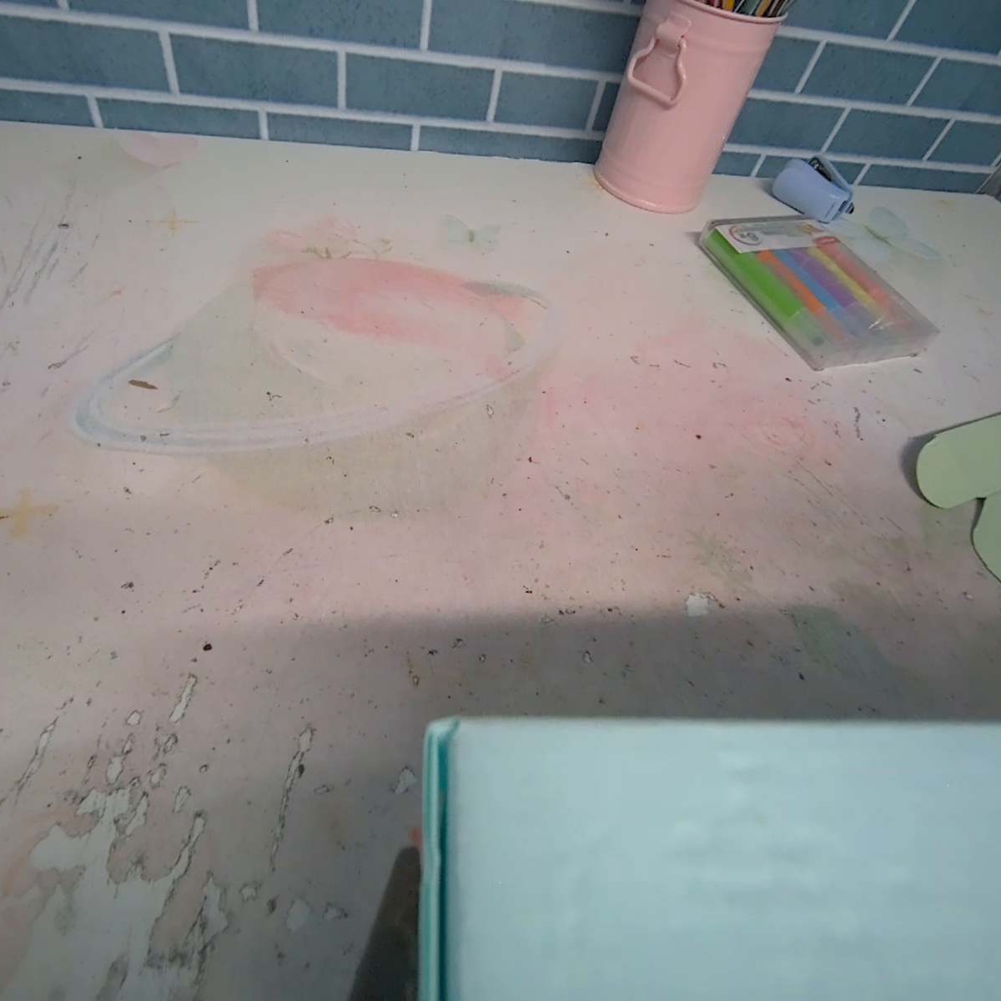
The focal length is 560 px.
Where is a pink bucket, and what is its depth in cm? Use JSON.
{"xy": [697, 57], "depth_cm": 38.3}
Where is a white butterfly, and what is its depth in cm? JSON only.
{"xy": [486, 238], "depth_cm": 40.1}
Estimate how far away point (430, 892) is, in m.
0.062
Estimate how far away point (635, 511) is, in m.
0.278
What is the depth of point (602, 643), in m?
0.235
